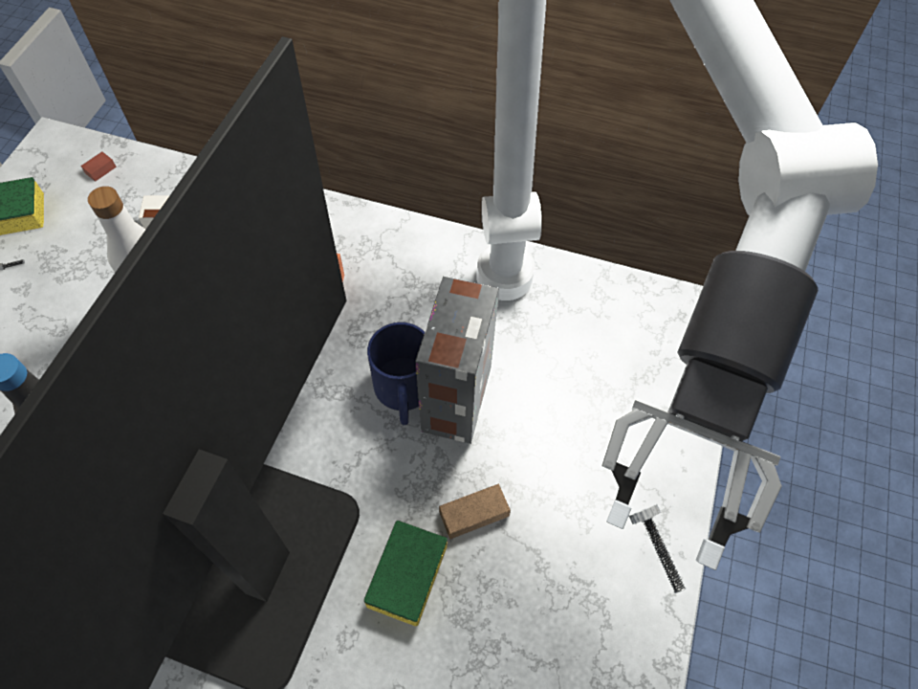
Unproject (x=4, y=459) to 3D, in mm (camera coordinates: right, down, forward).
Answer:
(-233, 59, 393)

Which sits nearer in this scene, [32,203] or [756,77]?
[756,77]

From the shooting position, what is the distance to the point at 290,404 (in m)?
0.772

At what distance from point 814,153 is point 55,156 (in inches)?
41.47

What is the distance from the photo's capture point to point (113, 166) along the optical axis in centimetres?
111.2

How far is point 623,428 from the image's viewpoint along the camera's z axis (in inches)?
18.93

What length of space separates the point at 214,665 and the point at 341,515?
19.3 centimetres

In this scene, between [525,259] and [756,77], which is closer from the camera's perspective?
[756,77]

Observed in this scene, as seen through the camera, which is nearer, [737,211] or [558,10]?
[558,10]

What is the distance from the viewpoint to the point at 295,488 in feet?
2.845

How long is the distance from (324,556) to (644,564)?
0.347m

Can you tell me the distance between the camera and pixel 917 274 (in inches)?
77.65

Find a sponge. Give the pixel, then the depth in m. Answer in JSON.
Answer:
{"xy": [405, 573], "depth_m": 0.801}

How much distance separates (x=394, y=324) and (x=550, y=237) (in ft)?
1.604

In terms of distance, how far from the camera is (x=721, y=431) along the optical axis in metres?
0.463

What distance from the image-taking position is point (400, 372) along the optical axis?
0.949m

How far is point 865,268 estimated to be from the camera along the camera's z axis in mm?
1980

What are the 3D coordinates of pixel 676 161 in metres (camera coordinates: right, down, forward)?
(0.303, -0.255, 1.070)

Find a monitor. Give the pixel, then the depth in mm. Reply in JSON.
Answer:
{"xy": [155, 419], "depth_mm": 527}
